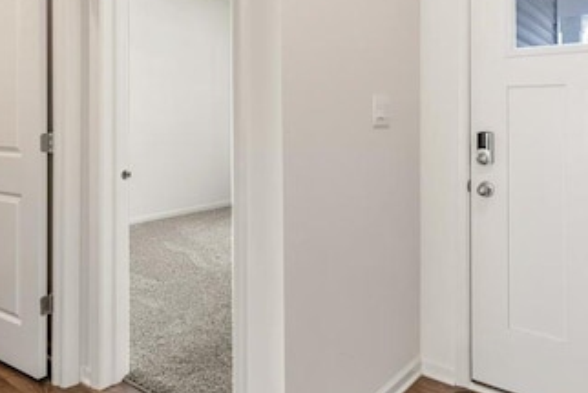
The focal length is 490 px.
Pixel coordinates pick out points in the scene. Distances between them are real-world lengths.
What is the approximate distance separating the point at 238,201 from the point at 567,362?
4.75 ft

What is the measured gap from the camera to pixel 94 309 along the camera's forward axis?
242 centimetres

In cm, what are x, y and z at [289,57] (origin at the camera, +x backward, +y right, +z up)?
(-155, -1, 45)

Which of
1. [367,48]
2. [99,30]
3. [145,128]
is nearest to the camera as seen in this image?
[367,48]

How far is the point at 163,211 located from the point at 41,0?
3.96m

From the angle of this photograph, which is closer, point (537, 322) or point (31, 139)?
point (537, 322)

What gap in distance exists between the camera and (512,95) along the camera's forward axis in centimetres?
191

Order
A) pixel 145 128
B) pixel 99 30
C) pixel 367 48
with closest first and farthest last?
pixel 367 48 < pixel 99 30 < pixel 145 128

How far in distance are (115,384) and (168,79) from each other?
420cm

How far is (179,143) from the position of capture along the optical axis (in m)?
6.16

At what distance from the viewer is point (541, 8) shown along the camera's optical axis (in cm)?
180

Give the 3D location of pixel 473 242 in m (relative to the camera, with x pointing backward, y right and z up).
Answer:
(-2.13, 0.81, -0.20)

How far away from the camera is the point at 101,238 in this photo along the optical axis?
2359 mm

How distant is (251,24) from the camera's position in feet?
5.21

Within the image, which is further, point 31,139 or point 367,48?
point 31,139

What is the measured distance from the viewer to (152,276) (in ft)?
13.0

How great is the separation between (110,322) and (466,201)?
169 centimetres

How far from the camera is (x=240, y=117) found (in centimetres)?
166

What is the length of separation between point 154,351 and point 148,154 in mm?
3489

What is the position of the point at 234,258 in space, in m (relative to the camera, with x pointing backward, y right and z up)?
(-1.77, -0.19, -0.20)

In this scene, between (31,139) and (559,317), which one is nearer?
(559,317)

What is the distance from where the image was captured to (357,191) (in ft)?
6.19

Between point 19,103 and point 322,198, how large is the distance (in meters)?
1.63
